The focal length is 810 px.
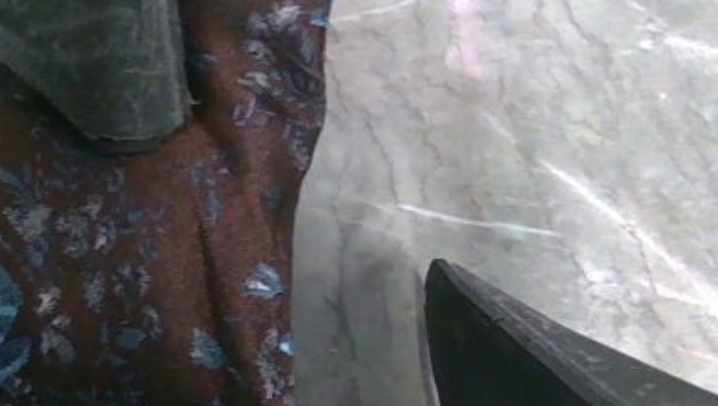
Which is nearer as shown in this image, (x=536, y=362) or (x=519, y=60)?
(x=536, y=362)

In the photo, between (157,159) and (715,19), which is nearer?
(157,159)

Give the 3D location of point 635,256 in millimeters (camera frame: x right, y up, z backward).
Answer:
(54, -11, -172)

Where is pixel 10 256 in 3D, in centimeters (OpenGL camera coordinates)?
(-4.5, -0.7, -9.9)

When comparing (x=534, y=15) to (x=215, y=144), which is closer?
(x=215, y=144)

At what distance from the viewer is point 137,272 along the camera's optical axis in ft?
0.34

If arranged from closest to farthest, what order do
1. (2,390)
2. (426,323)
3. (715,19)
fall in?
1. (2,390)
2. (426,323)
3. (715,19)

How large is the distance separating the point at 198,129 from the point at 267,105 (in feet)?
0.03

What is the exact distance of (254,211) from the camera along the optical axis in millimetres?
109

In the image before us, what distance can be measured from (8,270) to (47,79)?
0.084 feet

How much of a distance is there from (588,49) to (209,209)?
0.10m

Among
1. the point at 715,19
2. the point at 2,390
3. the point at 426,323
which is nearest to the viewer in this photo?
the point at 2,390

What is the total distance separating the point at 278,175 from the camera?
0.11m

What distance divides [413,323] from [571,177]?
4.5cm

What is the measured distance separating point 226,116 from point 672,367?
0.351 feet

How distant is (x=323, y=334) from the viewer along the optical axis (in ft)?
0.52

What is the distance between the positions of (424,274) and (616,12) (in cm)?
7.2

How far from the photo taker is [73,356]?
0.331ft

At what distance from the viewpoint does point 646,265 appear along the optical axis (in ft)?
0.56

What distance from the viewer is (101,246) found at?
104mm

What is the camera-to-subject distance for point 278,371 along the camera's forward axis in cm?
10.7

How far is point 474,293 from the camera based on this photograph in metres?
0.13

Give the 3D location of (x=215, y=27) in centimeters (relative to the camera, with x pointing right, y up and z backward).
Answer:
(-2.0, 2.5, -11.2)
